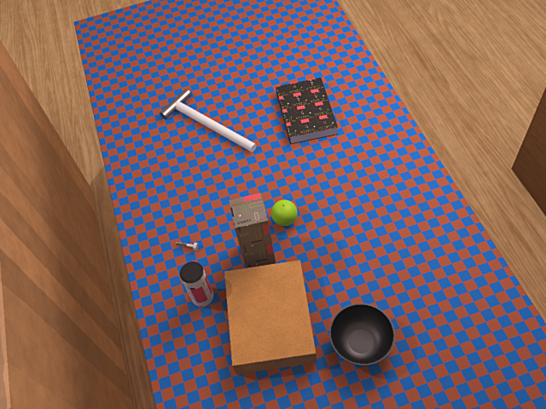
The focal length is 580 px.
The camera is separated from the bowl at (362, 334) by 1.29 meters.
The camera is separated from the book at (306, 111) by 1.63 meters.
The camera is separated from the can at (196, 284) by 1.26 meters.
